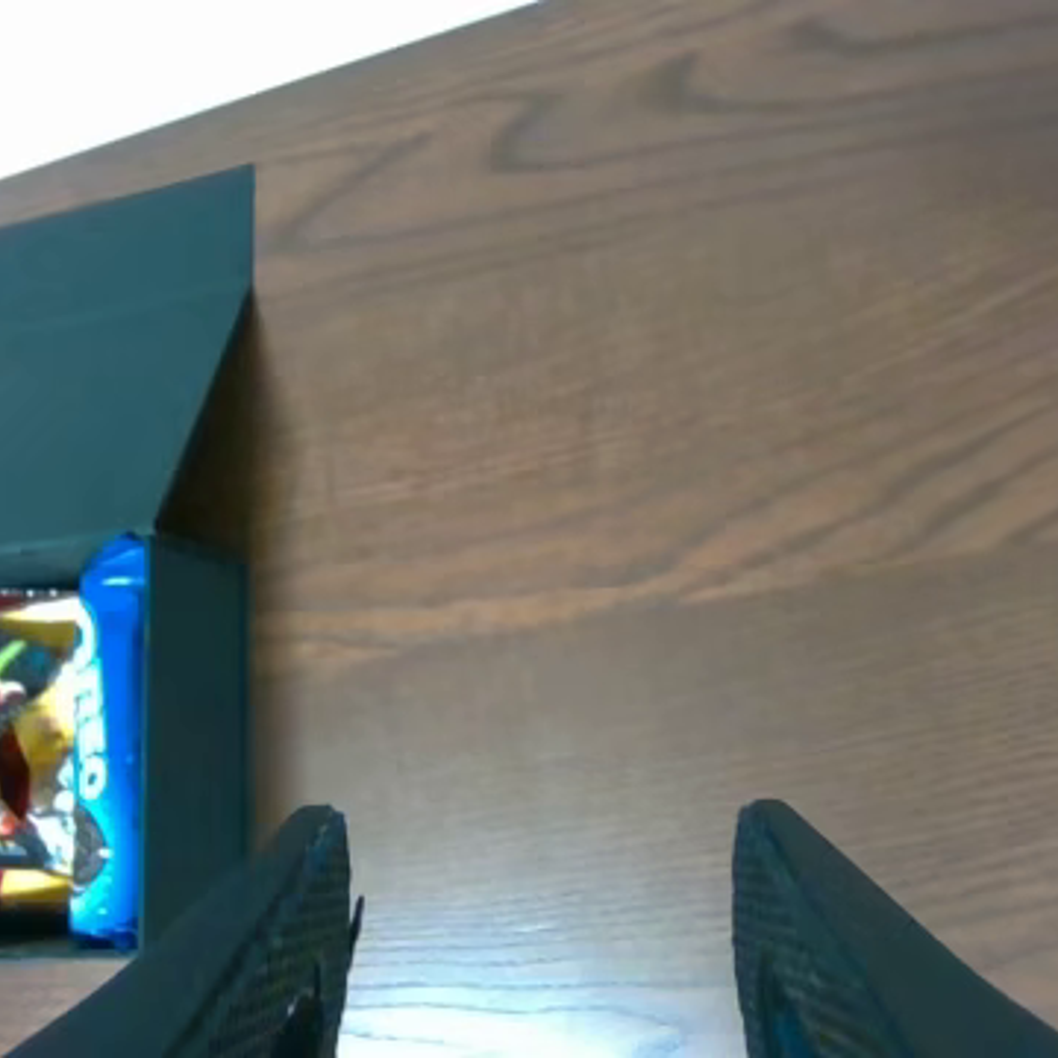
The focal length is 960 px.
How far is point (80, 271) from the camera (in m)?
0.58
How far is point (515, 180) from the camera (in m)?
0.51
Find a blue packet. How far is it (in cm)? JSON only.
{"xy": [104, 906], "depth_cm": 40.6}
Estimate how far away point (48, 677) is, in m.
0.47
